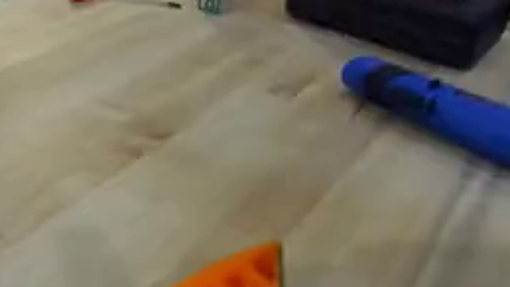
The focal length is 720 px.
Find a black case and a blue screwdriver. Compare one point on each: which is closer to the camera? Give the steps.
Black case: pixel (444, 26), depth ≈ 75.2 cm
Blue screwdriver: pixel (499, 132), depth ≈ 58.6 cm
Comparison: 58.6 < 75.2
Answer: blue screwdriver
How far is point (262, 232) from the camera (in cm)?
48.7
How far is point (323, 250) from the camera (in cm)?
48.2
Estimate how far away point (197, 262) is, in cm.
45.2
